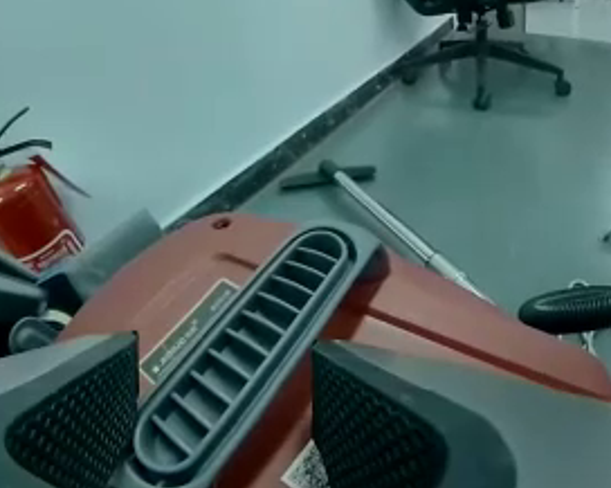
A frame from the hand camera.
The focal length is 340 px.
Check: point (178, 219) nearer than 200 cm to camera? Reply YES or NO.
YES
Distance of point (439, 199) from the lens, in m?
Approx. 0.854 m
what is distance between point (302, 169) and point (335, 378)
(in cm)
Approx. 94.0 cm
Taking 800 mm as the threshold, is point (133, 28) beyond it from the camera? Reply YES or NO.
NO
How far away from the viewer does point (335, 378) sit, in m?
Approx. 0.104 m
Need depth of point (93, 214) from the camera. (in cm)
Approx. 58.5 cm
